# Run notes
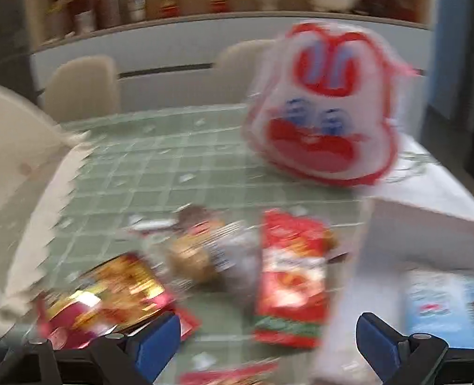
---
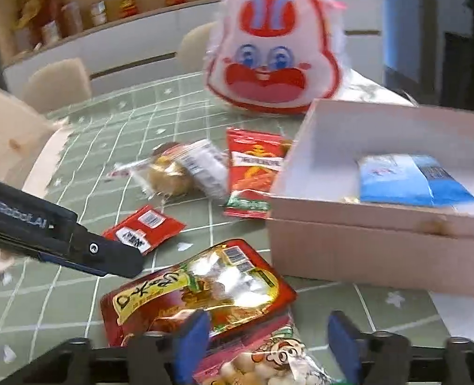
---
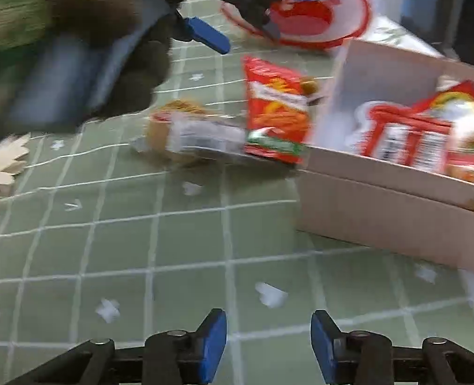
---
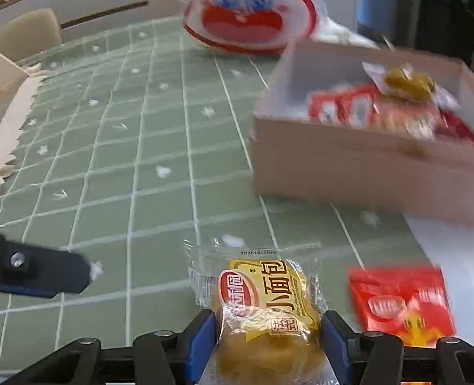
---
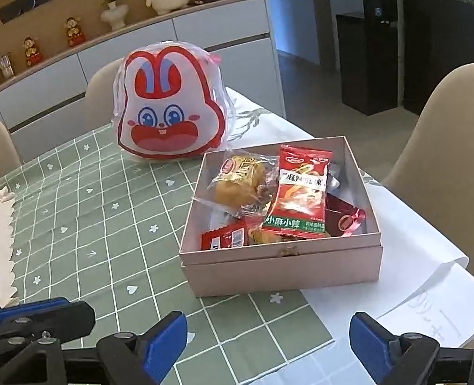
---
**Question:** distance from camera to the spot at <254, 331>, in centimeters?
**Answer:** 31.9

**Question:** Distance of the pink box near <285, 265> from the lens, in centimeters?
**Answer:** 32.9

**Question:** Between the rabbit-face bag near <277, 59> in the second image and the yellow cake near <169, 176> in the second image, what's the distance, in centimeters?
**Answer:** 23.3

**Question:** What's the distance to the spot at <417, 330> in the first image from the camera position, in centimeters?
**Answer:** 21.2

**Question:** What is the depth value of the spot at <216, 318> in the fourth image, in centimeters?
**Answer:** 13.3

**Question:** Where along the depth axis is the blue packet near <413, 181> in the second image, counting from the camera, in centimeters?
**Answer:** 25.0

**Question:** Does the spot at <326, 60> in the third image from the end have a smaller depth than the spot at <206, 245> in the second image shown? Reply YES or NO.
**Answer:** NO

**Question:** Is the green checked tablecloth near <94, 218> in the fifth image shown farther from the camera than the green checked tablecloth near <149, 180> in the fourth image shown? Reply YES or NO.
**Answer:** YES

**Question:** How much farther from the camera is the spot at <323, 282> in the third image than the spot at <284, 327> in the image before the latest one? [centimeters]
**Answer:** 6.9

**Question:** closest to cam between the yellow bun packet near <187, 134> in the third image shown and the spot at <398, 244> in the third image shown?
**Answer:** spot at <398, 244> in the third image shown

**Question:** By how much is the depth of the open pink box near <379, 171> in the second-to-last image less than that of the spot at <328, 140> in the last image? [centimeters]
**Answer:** 23.6

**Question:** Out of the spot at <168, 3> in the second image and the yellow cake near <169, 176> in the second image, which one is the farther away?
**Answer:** spot at <168, 3> in the second image

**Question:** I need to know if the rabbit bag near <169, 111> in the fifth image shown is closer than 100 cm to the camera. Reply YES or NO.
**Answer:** YES

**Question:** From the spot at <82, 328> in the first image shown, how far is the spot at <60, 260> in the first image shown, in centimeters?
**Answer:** 12.7

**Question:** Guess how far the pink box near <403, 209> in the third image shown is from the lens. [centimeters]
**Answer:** 18.1

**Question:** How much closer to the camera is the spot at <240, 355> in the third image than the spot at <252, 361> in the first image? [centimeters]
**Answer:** 7.3

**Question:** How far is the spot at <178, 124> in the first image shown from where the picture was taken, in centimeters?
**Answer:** 64.3

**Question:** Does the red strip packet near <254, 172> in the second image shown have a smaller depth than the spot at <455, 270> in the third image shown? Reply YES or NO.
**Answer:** NO

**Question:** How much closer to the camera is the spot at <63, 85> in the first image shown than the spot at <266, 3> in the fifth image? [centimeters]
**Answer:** 34.9

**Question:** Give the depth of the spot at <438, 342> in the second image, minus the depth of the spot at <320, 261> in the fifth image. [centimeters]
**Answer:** -14.7

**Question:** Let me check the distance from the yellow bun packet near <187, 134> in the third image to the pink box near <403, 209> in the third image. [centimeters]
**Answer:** 15.2

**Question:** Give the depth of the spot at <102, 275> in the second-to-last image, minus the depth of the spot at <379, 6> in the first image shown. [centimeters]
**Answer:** -103.9

